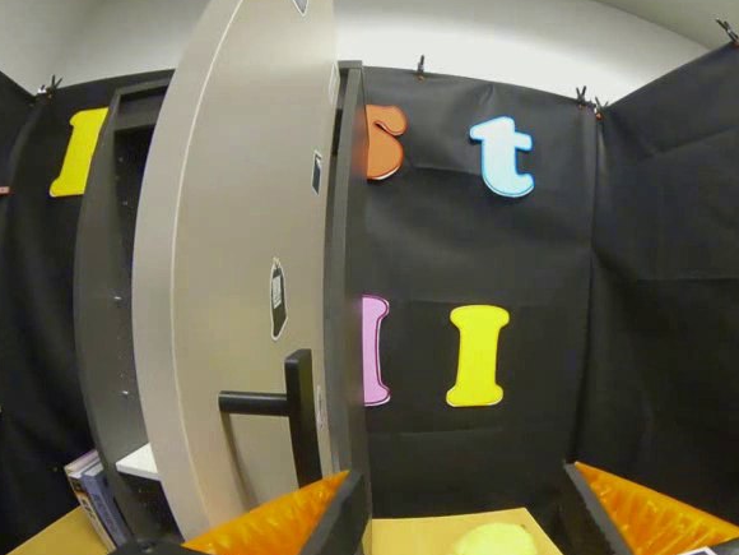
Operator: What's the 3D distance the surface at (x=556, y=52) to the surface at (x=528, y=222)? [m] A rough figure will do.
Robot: about 0.75m
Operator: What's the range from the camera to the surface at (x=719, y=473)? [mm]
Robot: about 453mm
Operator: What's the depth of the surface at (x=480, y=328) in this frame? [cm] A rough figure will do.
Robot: about 99cm
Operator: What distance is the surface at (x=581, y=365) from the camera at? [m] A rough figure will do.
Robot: about 0.99m
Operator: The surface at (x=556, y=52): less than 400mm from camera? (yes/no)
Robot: no
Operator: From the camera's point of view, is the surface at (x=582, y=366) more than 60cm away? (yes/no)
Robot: yes
